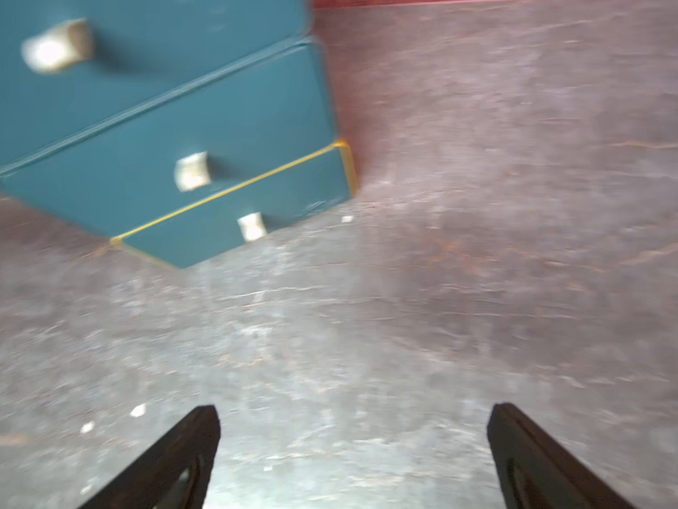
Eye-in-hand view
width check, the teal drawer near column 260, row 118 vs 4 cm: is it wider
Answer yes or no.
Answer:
Yes.
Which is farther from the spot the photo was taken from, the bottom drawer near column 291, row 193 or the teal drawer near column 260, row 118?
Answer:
I think the bottom drawer.
